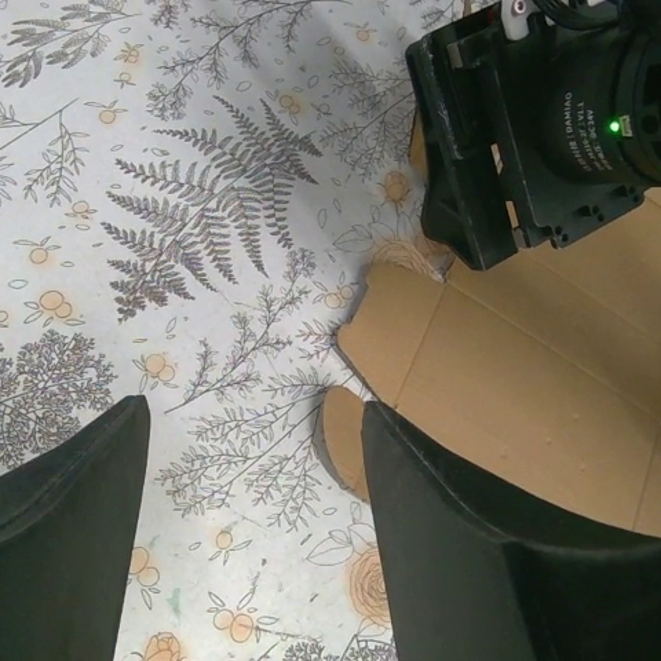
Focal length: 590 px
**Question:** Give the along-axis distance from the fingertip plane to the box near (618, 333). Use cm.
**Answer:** Something like 16.7 cm.

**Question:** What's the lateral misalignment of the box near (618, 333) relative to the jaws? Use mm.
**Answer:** 232 mm right, more or less.

